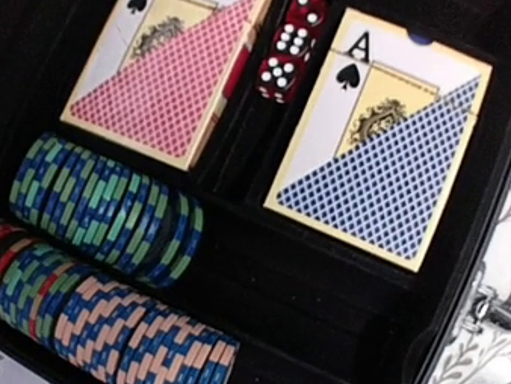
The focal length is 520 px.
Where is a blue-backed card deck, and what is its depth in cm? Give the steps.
Location: (368, 170)
Edges: (306, 106), (456, 170)
Size in pixels = √((456 − 306)² + (170 − 106)²) = 163 px
Physical size ≈ 6.4 cm
Distance from the camera = focal length × physical size ÷ size in pixels = 520 × 6.4 ÷ 163 = 20.4 cm
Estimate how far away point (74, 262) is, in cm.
20.4
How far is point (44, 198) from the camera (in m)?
0.194
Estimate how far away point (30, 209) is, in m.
0.197
